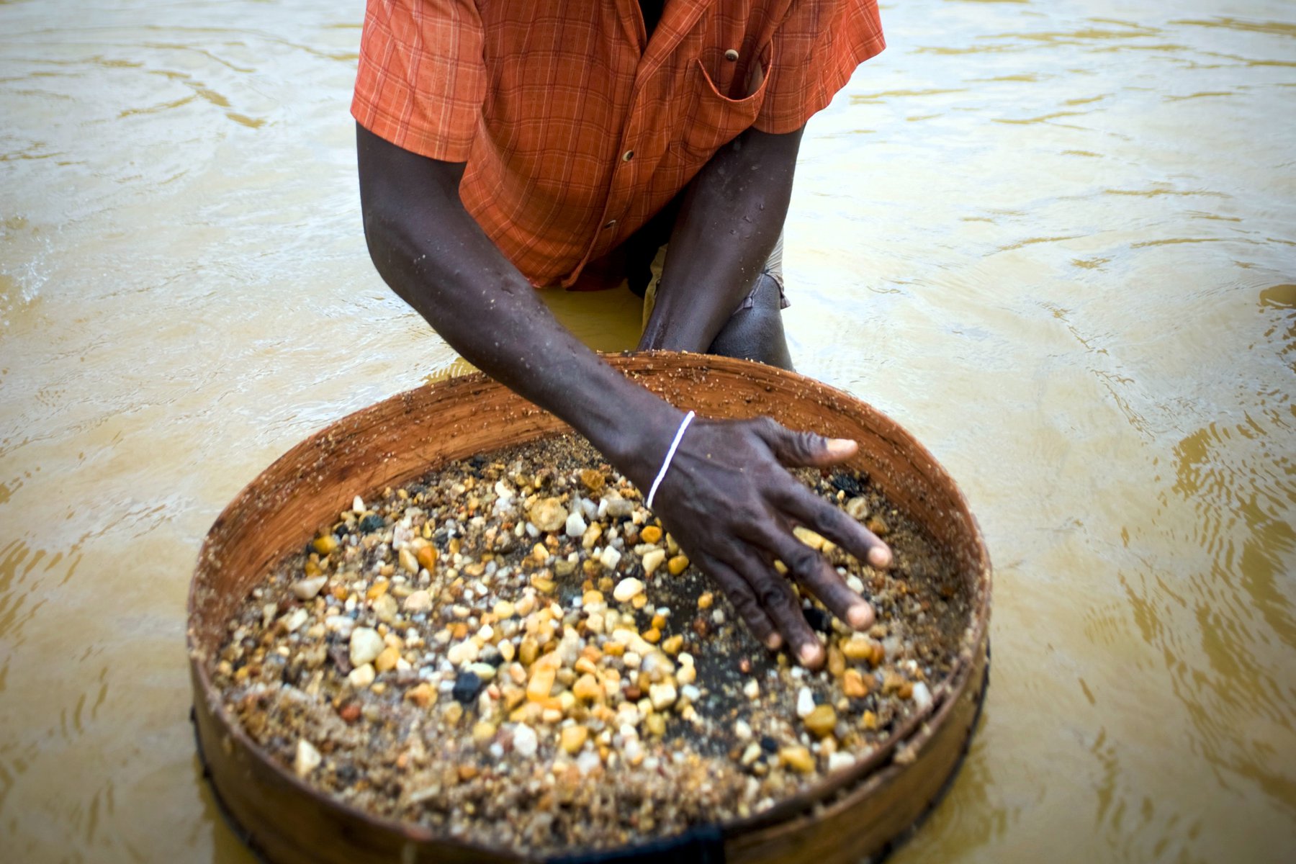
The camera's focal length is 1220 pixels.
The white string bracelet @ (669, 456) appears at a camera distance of 0.736 m.
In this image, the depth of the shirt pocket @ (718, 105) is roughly 0.962 m.
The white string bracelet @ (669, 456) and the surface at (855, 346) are 0.538 m apart.
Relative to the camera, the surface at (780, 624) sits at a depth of 0.731 m.
